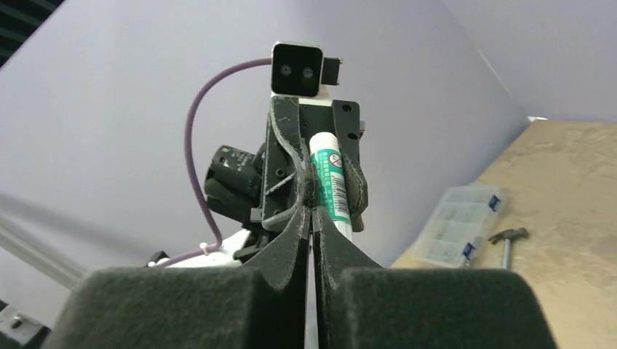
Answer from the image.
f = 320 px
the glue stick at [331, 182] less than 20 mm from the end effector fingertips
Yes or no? no
